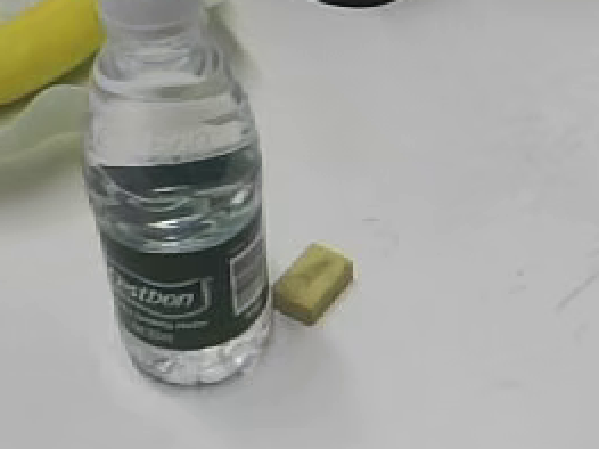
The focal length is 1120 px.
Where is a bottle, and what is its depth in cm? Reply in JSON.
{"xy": [174, 162], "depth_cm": 35.5}
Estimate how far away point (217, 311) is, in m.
0.40
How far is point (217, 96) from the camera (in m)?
0.35
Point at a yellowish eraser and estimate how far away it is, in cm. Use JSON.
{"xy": [322, 272], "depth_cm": 45.8}
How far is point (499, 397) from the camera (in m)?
0.44
